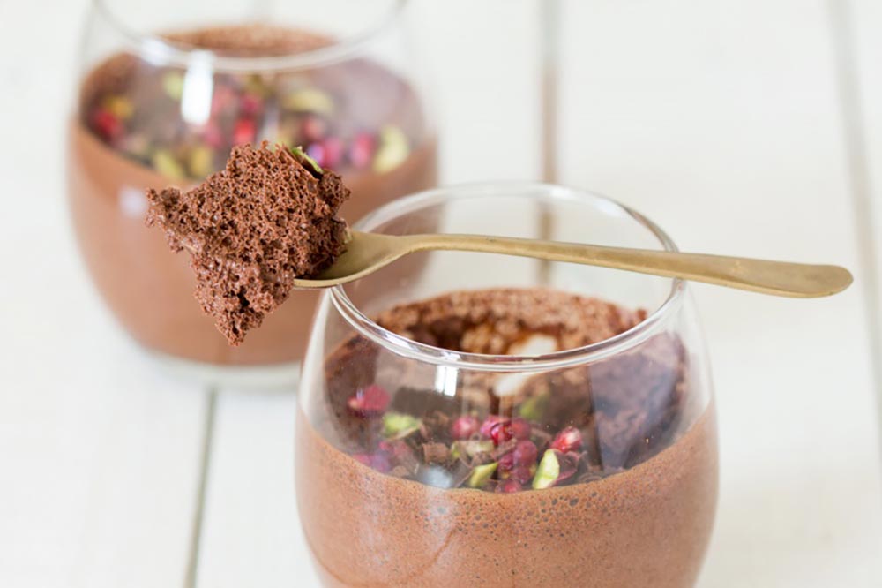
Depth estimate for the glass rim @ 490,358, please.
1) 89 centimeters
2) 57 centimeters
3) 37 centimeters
3
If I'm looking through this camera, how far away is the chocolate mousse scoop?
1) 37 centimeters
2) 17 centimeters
1
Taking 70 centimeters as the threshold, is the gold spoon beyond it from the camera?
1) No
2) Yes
1
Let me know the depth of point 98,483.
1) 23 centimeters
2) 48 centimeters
2
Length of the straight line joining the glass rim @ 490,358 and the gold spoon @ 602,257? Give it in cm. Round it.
3 centimeters
